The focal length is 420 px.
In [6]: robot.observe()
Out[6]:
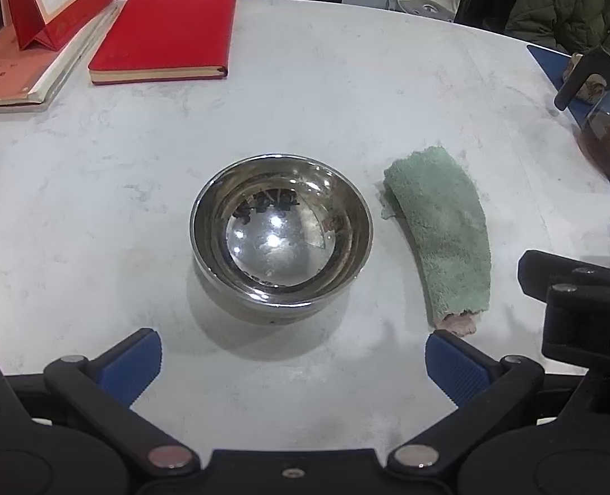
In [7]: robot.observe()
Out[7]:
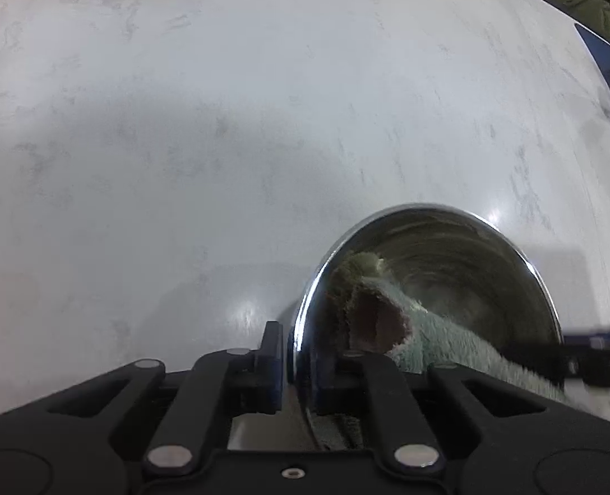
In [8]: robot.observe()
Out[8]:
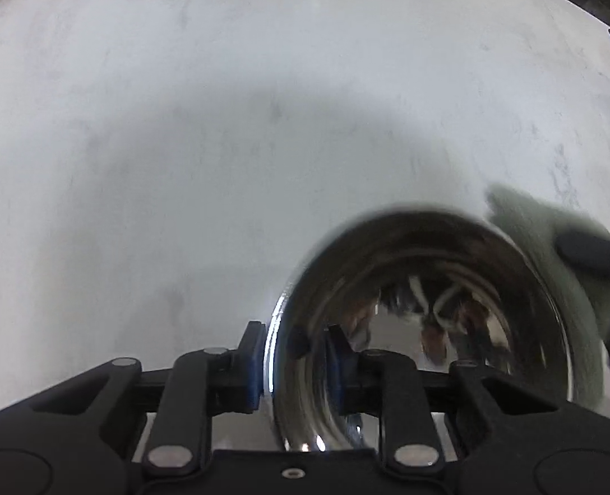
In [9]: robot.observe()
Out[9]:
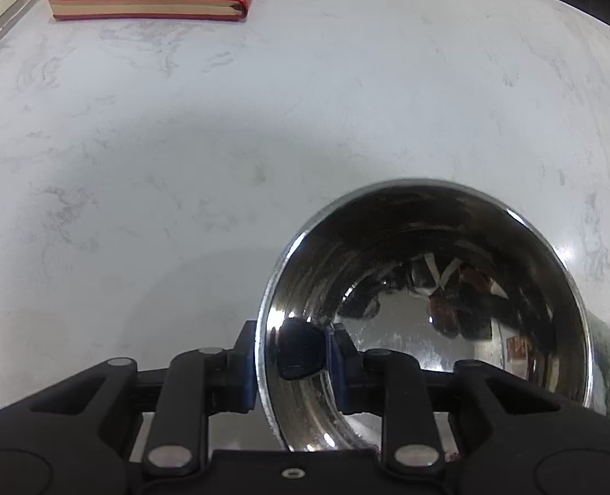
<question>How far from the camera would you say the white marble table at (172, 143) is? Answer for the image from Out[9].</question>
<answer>22.3cm</answer>
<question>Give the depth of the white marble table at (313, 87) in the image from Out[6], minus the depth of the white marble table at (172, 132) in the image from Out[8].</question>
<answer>24.6cm</answer>
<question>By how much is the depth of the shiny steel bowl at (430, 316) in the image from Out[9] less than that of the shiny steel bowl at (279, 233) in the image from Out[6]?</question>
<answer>12.5cm</answer>
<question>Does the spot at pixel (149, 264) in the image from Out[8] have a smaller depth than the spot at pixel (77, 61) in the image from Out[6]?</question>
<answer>yes</answer>
